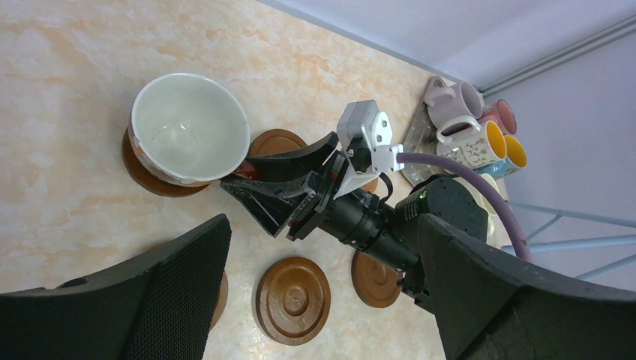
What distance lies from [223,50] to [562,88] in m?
0.88

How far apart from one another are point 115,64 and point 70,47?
0.04 meters

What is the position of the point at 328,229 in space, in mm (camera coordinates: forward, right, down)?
(315, 5, 48)

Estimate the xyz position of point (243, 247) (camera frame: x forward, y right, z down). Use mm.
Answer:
(405, -100, 85)

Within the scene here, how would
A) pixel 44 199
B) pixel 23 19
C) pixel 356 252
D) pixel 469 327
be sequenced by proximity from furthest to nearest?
pixel 356 252 → pixel 23 19 → pixel 44 199 → pixel 469 327

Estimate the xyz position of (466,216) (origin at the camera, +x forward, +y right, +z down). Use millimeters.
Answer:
(265, 117, 30)

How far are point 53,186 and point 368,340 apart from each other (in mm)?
443

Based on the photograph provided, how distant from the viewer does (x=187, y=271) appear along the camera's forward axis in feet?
0.33

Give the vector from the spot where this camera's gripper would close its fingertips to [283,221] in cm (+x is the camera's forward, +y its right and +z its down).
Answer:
(17.4, -3.9, 2.2)

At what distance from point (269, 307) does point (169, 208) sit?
0.17 m

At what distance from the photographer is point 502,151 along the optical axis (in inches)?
26.56

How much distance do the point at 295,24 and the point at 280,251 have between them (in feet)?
1.27

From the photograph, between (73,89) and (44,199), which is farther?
(73,89)

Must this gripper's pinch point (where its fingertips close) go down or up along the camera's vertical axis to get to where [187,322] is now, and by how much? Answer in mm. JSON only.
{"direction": "down", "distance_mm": 26}

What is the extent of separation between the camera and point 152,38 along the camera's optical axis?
15.71 inches

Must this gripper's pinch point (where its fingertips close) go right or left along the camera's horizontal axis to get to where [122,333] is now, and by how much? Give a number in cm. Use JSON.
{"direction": "left", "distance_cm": 4.4}

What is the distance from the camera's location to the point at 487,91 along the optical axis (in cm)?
101.8

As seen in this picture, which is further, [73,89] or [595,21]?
[595,21]

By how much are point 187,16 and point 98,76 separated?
0.15m

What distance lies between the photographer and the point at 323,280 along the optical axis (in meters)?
0.45

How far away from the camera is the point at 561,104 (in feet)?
2.80

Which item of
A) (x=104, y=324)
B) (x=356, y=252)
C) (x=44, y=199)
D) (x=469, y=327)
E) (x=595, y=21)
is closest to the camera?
(x=104, y=324)

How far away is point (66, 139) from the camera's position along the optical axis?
319 millimetres

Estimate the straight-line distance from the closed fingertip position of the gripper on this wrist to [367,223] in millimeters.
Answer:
165

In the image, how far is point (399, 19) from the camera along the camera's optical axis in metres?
0.66

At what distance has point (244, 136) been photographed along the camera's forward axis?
1.135 ft

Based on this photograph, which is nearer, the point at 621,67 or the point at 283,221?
the point at 283,221
